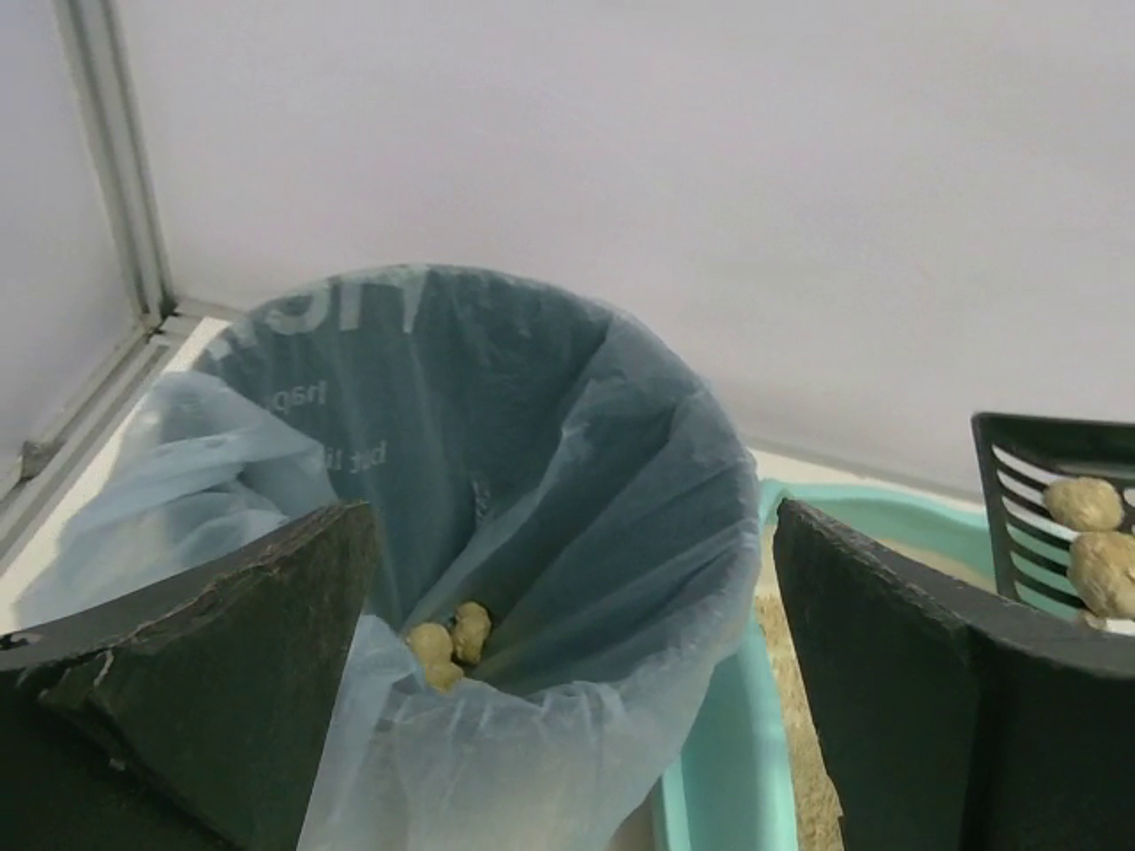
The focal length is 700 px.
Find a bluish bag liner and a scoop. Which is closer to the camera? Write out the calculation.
Bluish bag liner: pixel (532, 408), depth ≈ 39.9 cm
Scoop: pixel (1047, 479), depth ≈ 25.6 cm
Compare the depths: 25.6 < 39.9
Closer to the camera: scoop
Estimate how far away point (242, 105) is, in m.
0.56
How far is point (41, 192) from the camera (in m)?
0.52
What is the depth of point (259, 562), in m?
0.10
